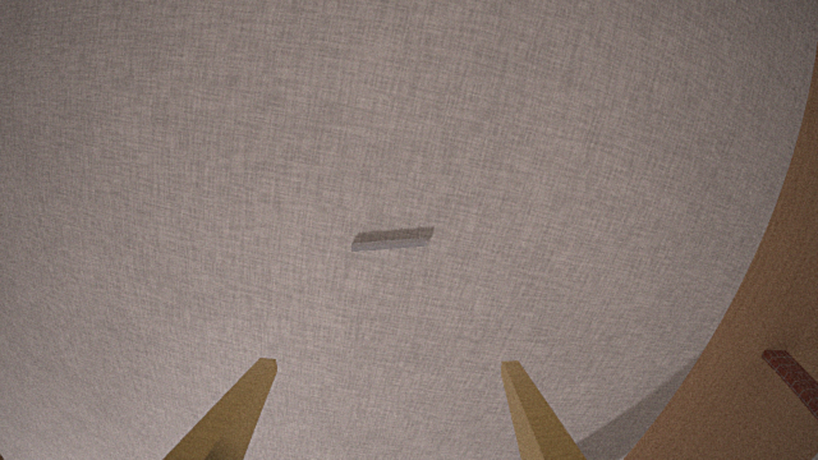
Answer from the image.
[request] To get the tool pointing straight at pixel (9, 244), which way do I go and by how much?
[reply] 35.0 centimetres to the left, 0.6 centimetres up
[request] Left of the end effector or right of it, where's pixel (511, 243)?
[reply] right
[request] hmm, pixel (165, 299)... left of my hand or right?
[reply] left
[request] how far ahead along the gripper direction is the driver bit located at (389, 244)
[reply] 10.0 centimetres
